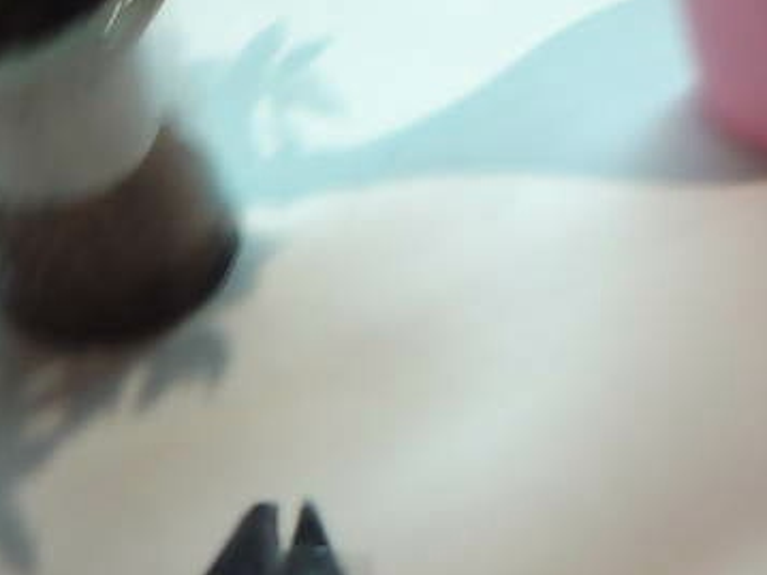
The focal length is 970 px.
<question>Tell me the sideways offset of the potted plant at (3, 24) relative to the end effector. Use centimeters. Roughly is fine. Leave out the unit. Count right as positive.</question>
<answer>-11</answer>
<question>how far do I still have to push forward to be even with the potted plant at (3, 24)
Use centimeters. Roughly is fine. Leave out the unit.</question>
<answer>22</answer>
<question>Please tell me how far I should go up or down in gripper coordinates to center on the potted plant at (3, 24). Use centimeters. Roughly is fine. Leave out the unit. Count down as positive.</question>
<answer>3</answer>
